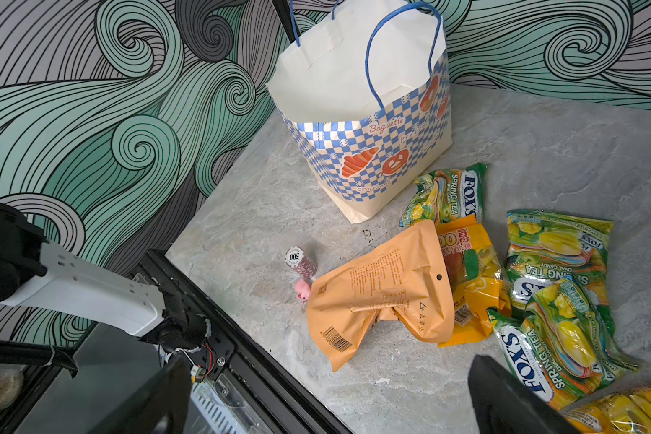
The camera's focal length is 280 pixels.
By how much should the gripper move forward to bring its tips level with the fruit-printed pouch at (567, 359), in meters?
0.179 meters.
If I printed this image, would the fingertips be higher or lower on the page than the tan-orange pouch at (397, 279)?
Lower.
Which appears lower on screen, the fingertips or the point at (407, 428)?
The point at (407, 428).
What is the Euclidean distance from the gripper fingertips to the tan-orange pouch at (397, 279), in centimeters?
35.9 centimeters.
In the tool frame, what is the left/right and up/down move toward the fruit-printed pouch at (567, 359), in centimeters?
Right: 30.9 centimeters and down: 23.8 centimeters.
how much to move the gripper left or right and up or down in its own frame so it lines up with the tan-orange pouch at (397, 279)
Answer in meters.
Right: 0.109 meters and down: 0.197 meters.
